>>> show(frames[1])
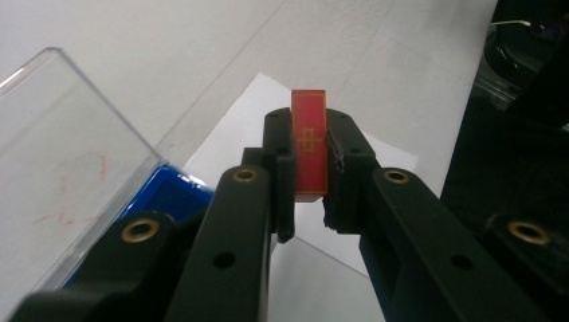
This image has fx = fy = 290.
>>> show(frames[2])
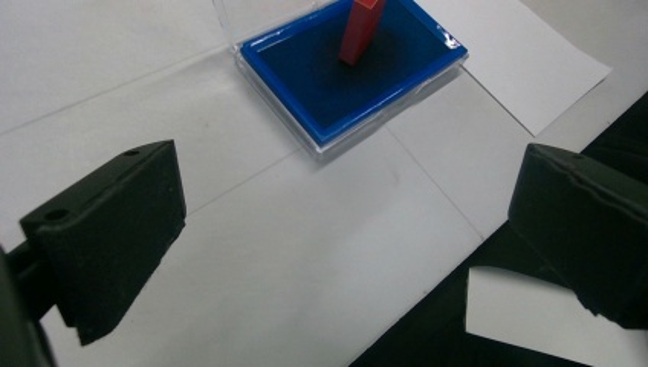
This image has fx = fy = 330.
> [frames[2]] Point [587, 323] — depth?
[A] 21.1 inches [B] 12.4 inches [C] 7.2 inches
C
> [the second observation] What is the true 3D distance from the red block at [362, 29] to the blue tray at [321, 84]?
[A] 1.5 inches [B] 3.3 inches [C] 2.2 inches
A
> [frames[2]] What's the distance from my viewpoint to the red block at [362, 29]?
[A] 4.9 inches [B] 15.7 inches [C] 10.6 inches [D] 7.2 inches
D
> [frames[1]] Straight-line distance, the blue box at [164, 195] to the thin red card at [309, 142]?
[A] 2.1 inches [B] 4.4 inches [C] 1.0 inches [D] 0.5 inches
B
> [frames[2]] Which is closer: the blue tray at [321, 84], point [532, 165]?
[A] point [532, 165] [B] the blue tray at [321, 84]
A
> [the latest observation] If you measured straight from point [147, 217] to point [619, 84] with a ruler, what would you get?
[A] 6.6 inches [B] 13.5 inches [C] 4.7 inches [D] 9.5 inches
B
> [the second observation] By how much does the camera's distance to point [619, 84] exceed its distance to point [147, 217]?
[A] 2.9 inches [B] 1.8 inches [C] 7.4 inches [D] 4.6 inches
C
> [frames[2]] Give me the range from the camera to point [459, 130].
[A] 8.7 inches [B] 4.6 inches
A
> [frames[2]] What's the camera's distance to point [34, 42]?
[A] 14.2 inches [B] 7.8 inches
B
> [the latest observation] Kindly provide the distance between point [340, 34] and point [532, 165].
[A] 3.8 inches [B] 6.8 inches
B
